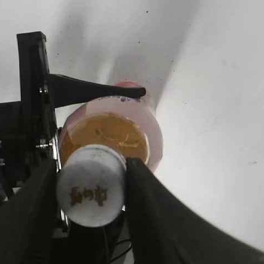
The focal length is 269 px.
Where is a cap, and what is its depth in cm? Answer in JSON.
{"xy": [91, 189], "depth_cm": 9.9}
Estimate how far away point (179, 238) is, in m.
0.064
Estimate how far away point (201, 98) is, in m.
0.294
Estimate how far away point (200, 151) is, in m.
0.309
